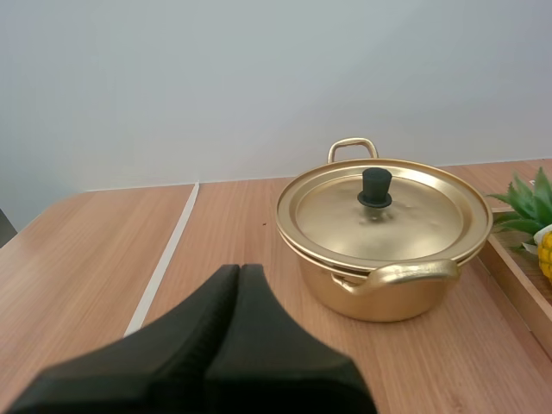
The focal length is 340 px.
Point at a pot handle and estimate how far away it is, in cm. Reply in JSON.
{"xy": [437, 271], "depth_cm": 18.9}
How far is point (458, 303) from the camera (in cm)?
27.7
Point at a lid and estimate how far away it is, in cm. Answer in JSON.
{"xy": [355, 216], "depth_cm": 26.6}
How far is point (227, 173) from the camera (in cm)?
50.0
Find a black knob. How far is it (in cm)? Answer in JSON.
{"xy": [374, 196], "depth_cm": 27.0}
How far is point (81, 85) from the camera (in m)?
0.435
